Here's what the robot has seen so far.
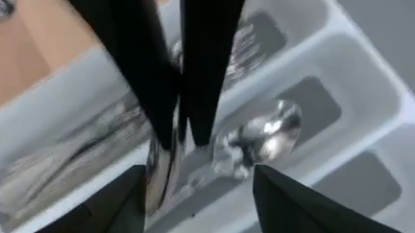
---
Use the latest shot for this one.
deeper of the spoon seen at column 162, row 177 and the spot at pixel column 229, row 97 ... the spot at pixel column 229, row 97
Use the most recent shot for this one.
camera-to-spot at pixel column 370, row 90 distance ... 7 inches
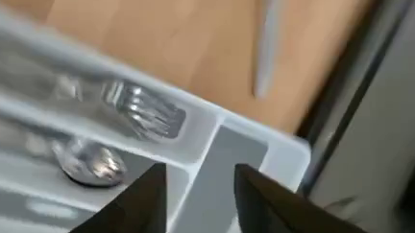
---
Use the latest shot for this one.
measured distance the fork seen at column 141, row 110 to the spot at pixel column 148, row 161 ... 2 inches
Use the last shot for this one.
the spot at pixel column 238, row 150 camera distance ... 14 inches
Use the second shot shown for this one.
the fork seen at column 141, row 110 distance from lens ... 10 inches
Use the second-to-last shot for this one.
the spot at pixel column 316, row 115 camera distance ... 8 inches
